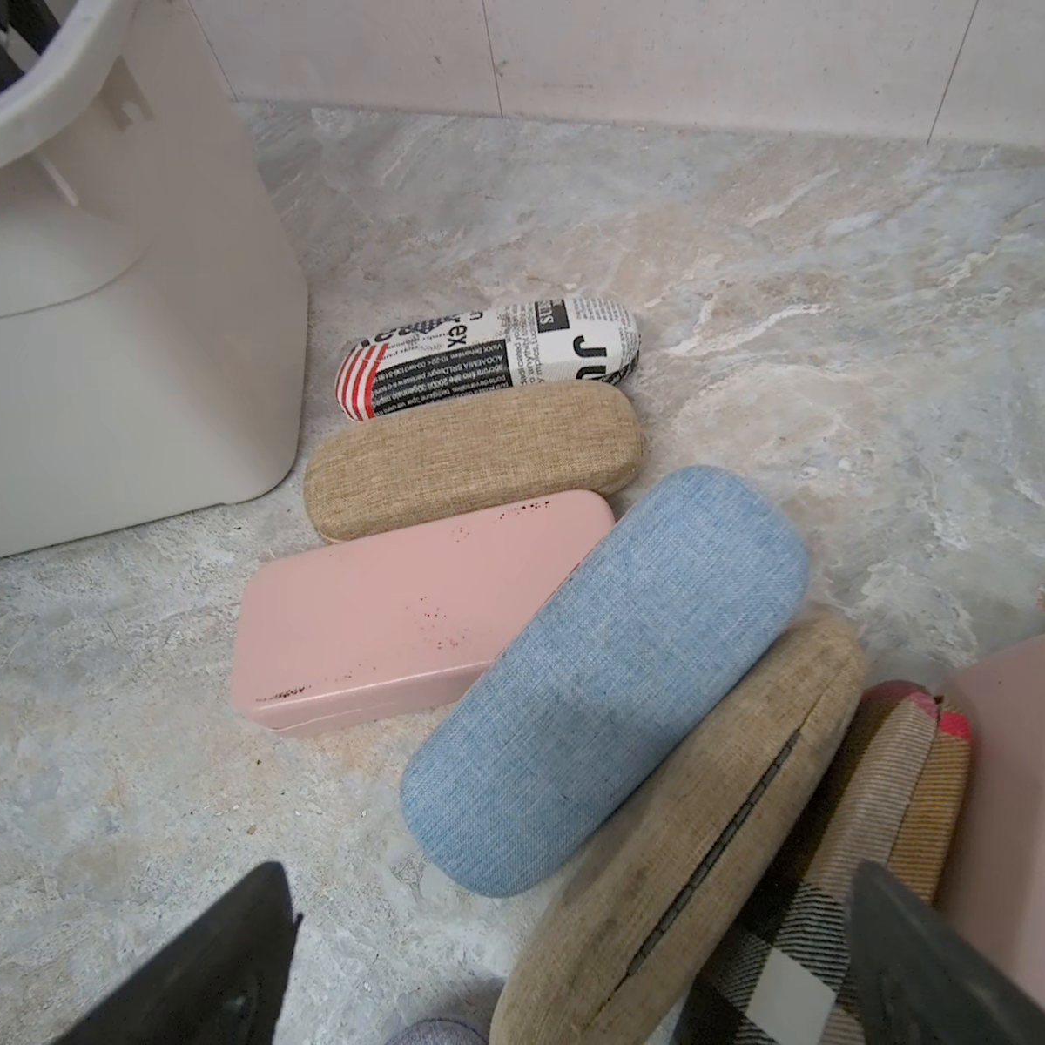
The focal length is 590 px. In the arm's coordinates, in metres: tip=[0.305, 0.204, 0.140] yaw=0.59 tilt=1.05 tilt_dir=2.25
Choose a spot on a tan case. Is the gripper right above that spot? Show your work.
Tan case: at (701, 812)
Where the gripper would land: (603, 918)
Gap right in the picture ≈ 0.027 m
Gap up in the picture ≈ 0.023 m
Picture right, in the arm's axes = (cos(yaw), sin(yaw)) = (cos(0.59), sin(0.59)) = (0.831, 0.556)
Picture up, in the arm's axes = (-sin(yaw), cos(yaw)) = (-0.556, 0.831)
Move = gap right × picture right + gap up × picture up = 0.027 × (0.831, 0.556) + 0.023 × (-0.556, 0.831) = (0.010, 0.034) m
Goal = tip + move = (0.305, 0.204) + (0.010, 0.034) = (0.315, 0.238) m
Distance to move = √(0.010² + 0.034²) = 0.035 m
Lined up (within 0.02 m)? 0.035 ≥ 0.02, so no
